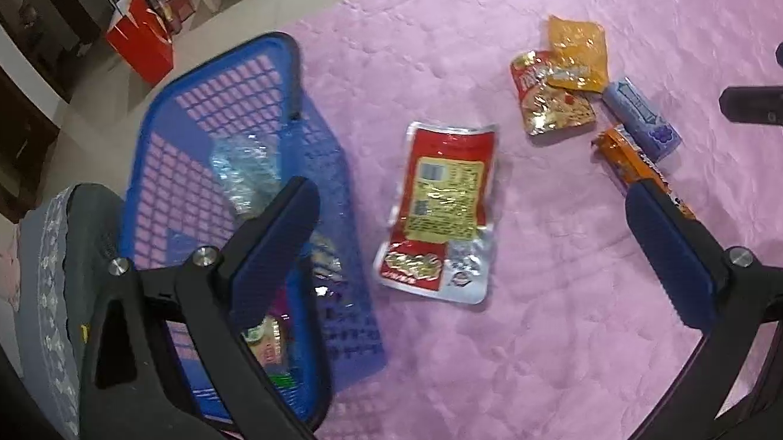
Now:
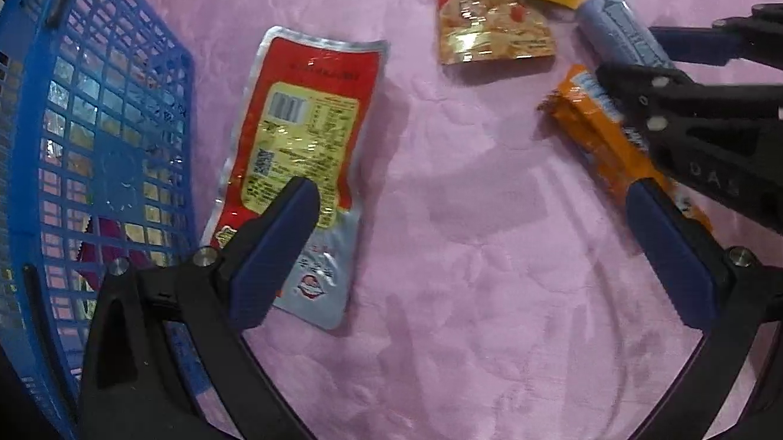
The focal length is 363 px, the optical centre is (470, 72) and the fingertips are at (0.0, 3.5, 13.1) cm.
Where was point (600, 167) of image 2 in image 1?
[625, 175]
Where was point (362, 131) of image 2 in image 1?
[489, 179]
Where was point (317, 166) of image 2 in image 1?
[460, 204]
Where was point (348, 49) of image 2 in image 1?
[470, 132]
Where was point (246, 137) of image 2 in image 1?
[407, 193]
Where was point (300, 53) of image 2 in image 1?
[437, 137]
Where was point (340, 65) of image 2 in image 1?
[466, 142]
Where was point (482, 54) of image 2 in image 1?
[552, 126]
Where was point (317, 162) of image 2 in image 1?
[459, 201]
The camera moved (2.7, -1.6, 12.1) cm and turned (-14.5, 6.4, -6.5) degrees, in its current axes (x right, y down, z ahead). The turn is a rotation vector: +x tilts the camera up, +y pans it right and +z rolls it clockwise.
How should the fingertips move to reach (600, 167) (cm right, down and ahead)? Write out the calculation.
Same point in image 1: (625, 175)
Lens distortion: too large to triangulate
Depth by eye ≈ 15.3 cm
Right of the camera ≈ 5.9 cm
Down from the camera ≈ 4.3 cm
From the fingertips = (right, down, depth) - fingertips = (5.9, 4.3, 15.3) - (0.0, 3.5, 13.1) = (5.9, 0.8, 2.2) cm
Between the fingers? no
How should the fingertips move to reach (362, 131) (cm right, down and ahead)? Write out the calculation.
Same point in image 1: (489, 179)
Lens distortion: small
Corrected for the turn = (489, 179) rotated by (14.5, -6.4, 6.5) degrees = (442, 84)
Disparity in x = 442 - 362 = 80 px
Pixels from centre = 442 - 470 = -28 px
Depth = (focal length * move right - pixels from centre * move ahead) / disparity = (363 * 2.7 - (-28) * 12.1) / 80 = (980.1 - (-338.8)) / 80 = 1318.9 / 80 = 16.5 cm
Right of the camera ≈ -5.1 cm
Down from the camera ≈ 2.8 cm
From the fingertips = (right, down, depth) - fingertips = (-5.1, 2.8, 16.5) - (0.0, 3.5, 13.1) = (-5.1, -0.7, 3.4) cm
Between the fingers? no
